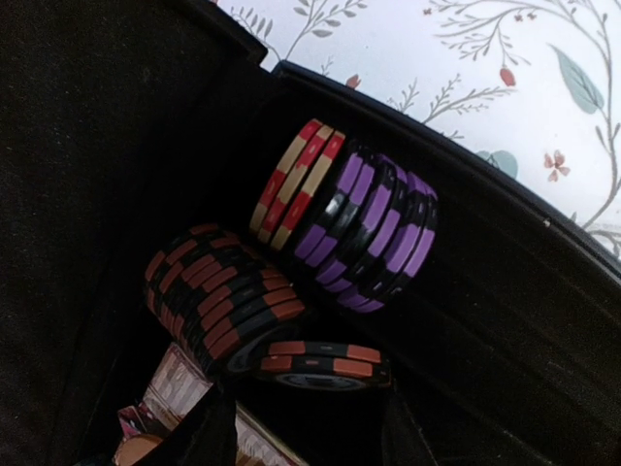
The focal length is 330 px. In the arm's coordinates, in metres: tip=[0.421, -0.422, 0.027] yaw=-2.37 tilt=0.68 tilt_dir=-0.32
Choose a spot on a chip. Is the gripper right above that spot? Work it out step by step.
Chip: at (277, 179)
Going straight down, the gripper lands at: (310, 393)
Gap right in the image ~ 0.001 m
Gap up in the image ~ 0.061 m
Image right, in the arm's axes = (cos(yaw), sin(yaw)) = (cos(-2.37), sin(-2.37)) = (-0.717, -0.697)
Image up, in the arm's axes = (-sin(yaw), cos(yaw)) = (0.697, -0.717)
Move = gap right * image right + gap up * image up = 0.001 * (-0.717, -0.697) + 0.061 * (0.697, -0.717) = (0.042, -0.044) m
Goal = tip + move = (0.421, -0.422) + (0.042, -0.044) = (0.463, -0.466) m
Distance to move = sqrt(0.042**2 + (-0.044)**2) = 0.061 m
Lined up (within 0.02 m)? 0.061 >= 0.02, so no
